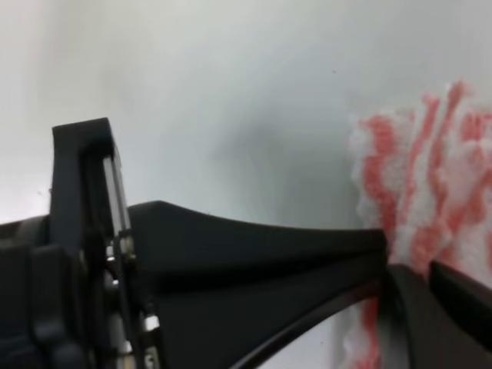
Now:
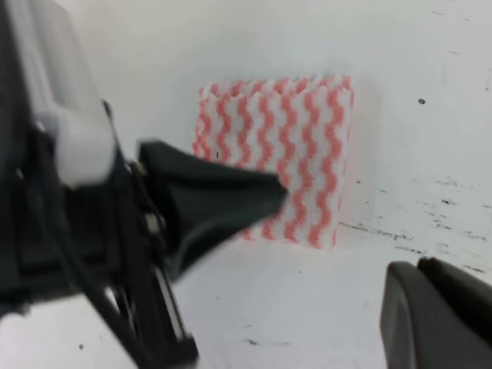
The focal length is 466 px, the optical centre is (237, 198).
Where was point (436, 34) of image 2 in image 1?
out of view
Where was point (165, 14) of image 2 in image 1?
out of view
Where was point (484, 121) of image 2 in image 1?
out of view
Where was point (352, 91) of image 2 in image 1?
out of view
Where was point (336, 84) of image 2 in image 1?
out of view
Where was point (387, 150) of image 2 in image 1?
out of view
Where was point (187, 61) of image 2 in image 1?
[289, 52]
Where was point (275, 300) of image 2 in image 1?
out of view
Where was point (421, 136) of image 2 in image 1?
out of view
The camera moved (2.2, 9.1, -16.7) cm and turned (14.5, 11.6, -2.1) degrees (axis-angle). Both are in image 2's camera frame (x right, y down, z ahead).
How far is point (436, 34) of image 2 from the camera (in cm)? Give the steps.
Match in image 1: out of view, so can't triangulate
Estimated depth ≈ 29.2 cm
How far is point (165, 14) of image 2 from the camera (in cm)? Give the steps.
Match in image 1: out of view, so can't triangulate
Estimated depth ≈ 35.4 cm
